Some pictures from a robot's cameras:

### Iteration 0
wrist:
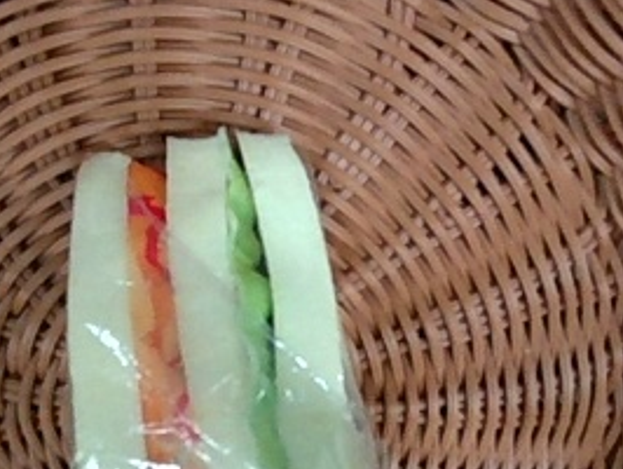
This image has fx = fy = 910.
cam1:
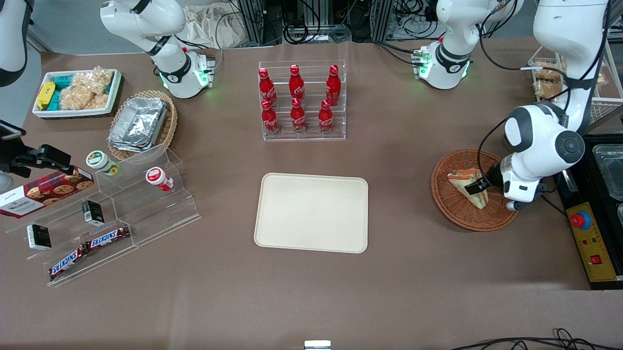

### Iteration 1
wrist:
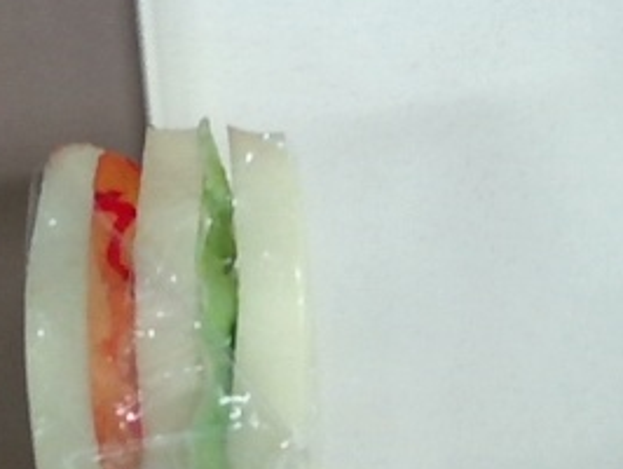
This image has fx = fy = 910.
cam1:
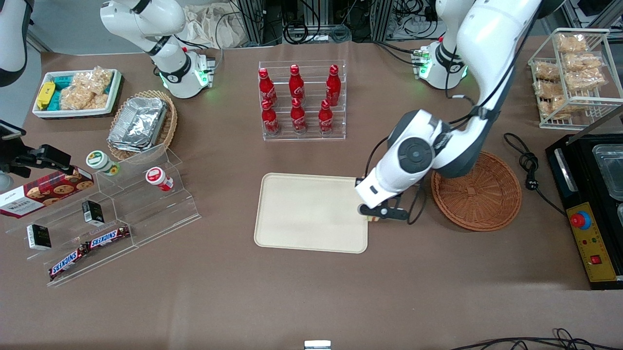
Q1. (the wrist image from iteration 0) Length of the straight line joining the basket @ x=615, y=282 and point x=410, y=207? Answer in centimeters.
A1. 5.4

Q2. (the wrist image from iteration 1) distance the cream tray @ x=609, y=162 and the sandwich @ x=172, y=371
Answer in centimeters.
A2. 19.9

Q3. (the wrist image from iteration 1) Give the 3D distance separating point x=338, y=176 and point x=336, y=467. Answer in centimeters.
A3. 10.2

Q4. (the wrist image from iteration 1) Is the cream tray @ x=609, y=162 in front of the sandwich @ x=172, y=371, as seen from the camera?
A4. No

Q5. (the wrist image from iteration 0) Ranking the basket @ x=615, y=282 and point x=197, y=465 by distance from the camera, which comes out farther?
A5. basket @ x=615, y=282

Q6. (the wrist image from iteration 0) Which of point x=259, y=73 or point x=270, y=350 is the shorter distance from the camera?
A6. point x=270, y=350

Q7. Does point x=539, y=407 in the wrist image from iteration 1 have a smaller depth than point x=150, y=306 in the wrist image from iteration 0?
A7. No

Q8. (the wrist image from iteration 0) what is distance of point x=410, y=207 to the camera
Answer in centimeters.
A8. 20.7

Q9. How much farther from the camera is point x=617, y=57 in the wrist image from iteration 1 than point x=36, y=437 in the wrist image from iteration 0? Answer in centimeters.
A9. 7.8

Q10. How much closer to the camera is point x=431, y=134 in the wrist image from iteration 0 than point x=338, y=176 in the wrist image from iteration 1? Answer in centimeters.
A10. 9.0

